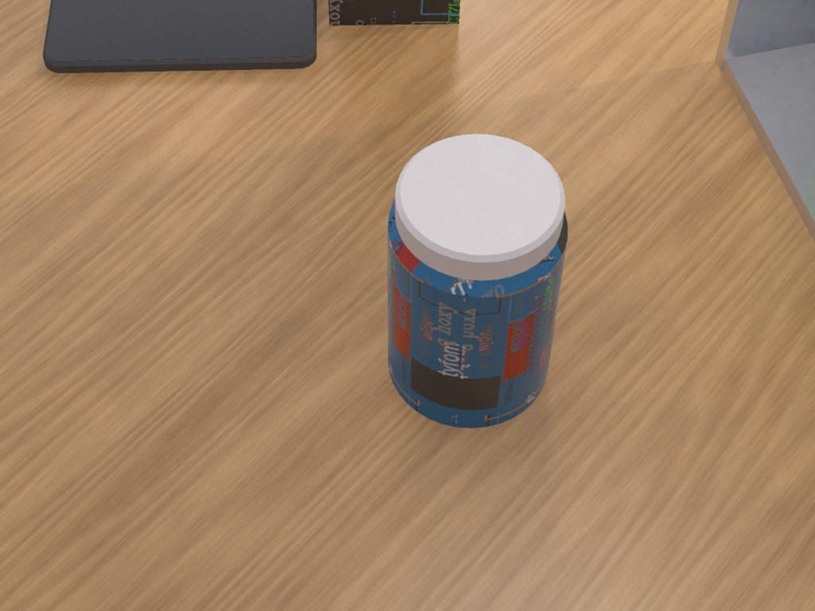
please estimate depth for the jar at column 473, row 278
Around 581 mm.
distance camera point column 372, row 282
Point column 372, row 282 sits about 716 mm away.
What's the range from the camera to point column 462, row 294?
Maybe 586 mm.
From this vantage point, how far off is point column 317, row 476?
Looks like 652 mm.
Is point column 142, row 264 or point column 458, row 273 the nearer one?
Point column 458, row 273 sits closer.
